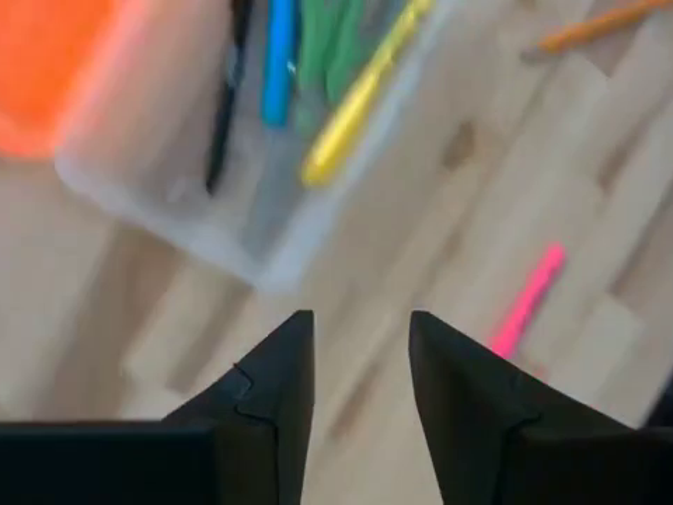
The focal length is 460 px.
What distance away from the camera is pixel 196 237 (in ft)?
0.866

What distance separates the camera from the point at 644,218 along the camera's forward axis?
33.9 centimetres

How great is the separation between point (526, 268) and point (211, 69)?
0.795ft

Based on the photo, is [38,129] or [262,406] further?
[38,129]

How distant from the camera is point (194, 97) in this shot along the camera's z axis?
0.253 metres

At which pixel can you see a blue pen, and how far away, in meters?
(282, 63), 0.249 meters

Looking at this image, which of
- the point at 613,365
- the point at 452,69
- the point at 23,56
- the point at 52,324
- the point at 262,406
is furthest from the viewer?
the point at 613,365

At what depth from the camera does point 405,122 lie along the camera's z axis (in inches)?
11.27

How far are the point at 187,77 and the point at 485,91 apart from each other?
0.608 feet

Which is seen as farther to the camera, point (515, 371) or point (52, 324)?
point (52, 324)

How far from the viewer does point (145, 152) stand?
250 mm

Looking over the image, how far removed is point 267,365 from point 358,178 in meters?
0.219

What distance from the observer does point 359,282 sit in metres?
0.292

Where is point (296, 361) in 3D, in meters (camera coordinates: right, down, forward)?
(-0.007, 0.019, 0.079)

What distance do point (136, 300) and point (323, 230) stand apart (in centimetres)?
11.8

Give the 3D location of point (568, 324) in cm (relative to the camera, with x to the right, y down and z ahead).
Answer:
(17.0, 5.3, 33.5)

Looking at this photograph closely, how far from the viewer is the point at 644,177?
0.334 metres

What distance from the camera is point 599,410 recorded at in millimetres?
352

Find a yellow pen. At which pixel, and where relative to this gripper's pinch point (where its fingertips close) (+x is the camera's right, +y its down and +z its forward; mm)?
(358,91), offset (5, -113, 155)
